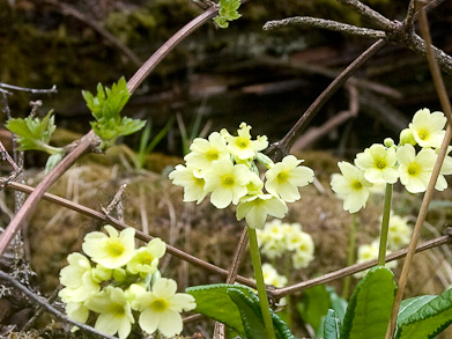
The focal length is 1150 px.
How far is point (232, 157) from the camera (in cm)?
51.4
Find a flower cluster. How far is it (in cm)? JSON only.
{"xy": [241, 176], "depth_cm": 49.8}
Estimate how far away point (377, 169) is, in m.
0.54
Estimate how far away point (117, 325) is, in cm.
44.6
